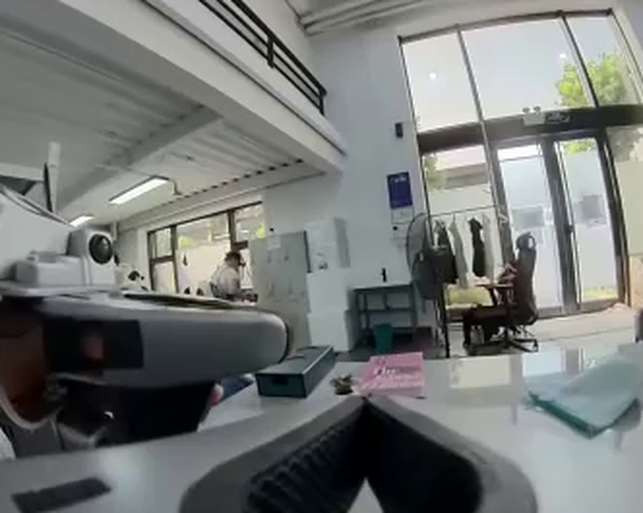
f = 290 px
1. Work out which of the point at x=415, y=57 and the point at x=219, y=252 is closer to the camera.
Depth-wise, of the point at x=415, y=57 and the point at x=219, y=252, the nearer is the point at x=415, y=57.
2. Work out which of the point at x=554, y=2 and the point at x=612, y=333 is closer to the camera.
Depth-wise, of the point at x=554, y=2 and the point at x=612, y=333, the nearer is the point at x=612, y=333.
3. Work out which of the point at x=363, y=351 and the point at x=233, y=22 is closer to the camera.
Depth-wise, of the point at x=363, y=351 and the point at x=233, y=22, the nearer is the point at x=233, y=22.
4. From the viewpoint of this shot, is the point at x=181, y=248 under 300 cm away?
no
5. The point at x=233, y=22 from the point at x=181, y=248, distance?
A string stretched from the point at x=233, y=22 to the point at x=181, y=248 would measure 405 cm.
